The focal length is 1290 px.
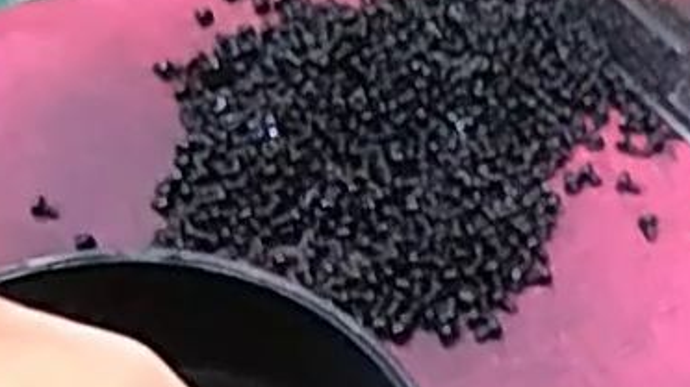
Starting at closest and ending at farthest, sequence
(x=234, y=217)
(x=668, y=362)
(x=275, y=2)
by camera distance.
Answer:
(x=668, y=362), (x=234, y=217), (x=275, y=2)

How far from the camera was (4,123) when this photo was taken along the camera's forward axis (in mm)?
355

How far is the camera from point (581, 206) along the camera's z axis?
1.047 ft

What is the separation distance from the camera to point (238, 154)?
1.073 feet

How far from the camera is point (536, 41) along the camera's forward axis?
1.128 feet

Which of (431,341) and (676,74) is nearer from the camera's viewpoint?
(431,341)

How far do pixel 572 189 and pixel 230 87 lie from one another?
0.094 meters

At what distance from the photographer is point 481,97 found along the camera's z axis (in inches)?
13.16

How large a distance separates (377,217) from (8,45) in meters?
0.127

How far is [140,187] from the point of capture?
12.96 inches

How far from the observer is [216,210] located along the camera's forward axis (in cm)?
32.0

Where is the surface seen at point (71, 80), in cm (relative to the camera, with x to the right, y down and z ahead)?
(-7.5, -3.1, 36.2)

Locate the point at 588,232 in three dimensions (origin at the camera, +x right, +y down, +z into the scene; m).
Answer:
(0.060, 0.010, 0.314)

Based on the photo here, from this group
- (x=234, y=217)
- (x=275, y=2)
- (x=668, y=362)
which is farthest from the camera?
(x=275, y=2)

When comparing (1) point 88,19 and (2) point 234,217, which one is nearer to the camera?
(2) point 234,217

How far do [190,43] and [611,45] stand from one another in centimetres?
11.8

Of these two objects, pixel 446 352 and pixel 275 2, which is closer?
pixel 446 352

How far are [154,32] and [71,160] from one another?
0.052 m

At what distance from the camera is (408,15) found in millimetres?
351

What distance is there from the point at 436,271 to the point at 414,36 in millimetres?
75

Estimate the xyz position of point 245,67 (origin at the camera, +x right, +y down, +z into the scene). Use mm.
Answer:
(-27, -34, 349)

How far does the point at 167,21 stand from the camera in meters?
0.373

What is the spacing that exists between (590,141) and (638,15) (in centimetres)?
4.8
